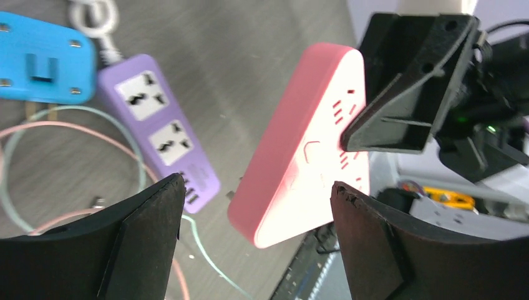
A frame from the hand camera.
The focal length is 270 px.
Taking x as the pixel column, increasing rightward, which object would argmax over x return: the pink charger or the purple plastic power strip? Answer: the pink charger
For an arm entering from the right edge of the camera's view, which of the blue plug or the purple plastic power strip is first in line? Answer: the purple plastic power strip
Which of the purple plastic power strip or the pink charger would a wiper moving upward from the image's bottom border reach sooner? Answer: the pink charger
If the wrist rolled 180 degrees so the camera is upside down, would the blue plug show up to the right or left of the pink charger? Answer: right
